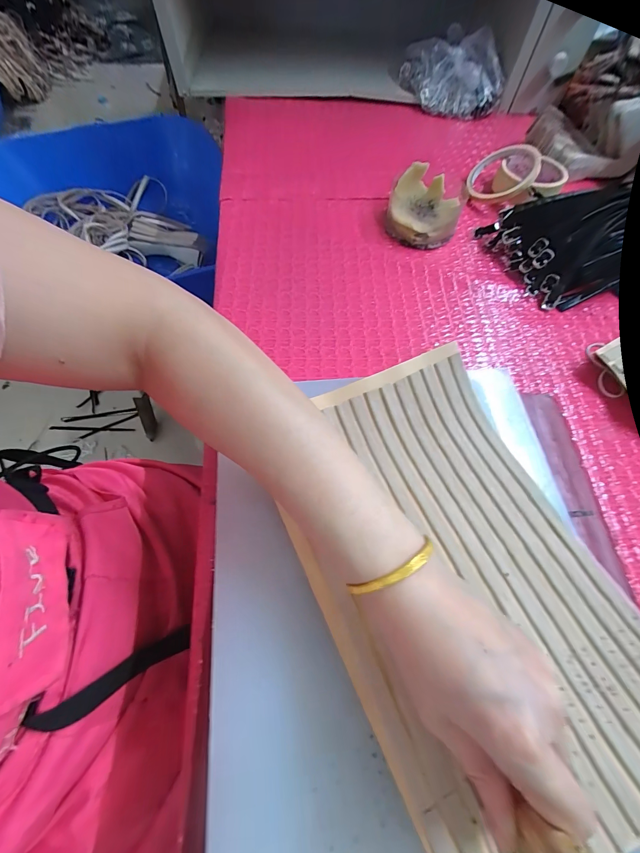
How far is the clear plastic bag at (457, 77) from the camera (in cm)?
57.6
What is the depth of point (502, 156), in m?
0.457
